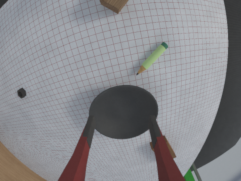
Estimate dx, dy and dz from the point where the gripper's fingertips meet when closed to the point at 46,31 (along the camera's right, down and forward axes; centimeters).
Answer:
(-15.7, -15.8, 4.9)

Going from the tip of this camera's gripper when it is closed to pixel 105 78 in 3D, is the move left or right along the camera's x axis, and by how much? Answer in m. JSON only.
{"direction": "left", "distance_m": 0.034}

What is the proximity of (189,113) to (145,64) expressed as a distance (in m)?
0.229

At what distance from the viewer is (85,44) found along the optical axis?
20.1 centimetres

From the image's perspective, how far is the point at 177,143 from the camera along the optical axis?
37.4 centimetres

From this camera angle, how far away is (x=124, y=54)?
0.216 m

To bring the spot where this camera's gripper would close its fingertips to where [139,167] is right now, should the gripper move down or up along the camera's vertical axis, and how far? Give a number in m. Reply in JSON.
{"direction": "down", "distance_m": 0.323}

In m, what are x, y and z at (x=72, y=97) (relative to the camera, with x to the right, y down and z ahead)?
(-0.113, 0.015, 0.251)

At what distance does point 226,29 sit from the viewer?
18.4cm

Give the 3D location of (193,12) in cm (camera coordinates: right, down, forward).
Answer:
(16.5, -17.7, 17.3)

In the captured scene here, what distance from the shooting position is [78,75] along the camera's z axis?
0.750 feet

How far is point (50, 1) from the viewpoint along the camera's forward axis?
14.9 centimetres

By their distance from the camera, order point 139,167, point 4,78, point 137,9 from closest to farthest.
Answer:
point 137,9 < point 4,78 < point 139,167

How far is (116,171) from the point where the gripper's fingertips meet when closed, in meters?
0.484

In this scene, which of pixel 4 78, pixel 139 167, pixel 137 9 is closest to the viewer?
pixel 137 9

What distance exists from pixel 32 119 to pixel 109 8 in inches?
14.86

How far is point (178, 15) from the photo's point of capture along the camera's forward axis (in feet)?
0.587

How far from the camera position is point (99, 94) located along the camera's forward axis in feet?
0.688

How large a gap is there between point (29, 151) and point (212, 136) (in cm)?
304.7

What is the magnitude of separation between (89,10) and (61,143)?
1.316 ft

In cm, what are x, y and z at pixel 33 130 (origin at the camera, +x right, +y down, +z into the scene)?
(-30.9, 14.2, 30.3)

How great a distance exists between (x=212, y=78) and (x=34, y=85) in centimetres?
48.8

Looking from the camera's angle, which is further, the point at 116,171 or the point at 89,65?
the point at 116,171

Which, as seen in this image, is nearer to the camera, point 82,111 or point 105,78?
point 105,78

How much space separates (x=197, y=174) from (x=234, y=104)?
5.543 feet

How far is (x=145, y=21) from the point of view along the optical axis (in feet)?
0.614
